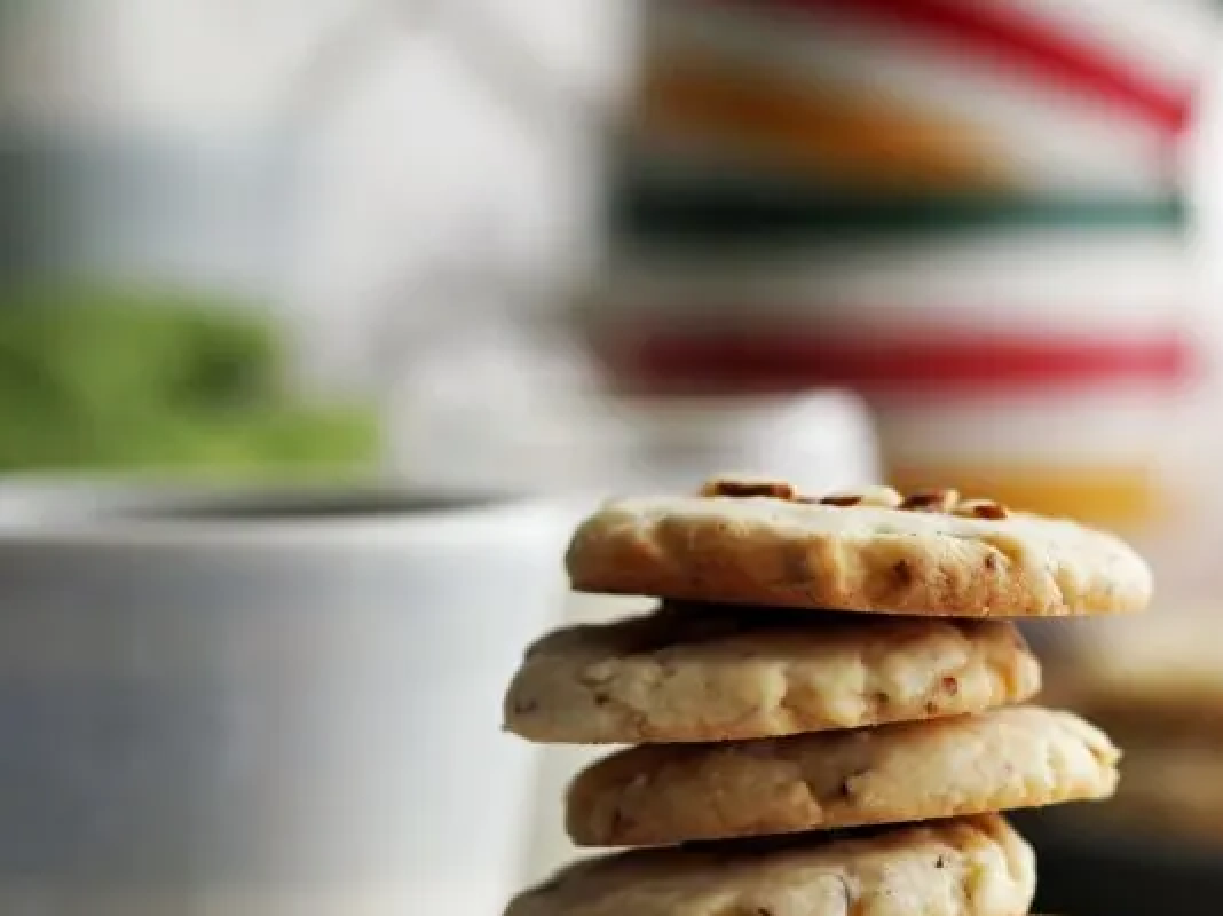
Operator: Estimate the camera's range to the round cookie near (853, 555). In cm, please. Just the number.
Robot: 46
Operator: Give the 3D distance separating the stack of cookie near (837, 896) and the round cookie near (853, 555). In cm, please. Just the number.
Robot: 3
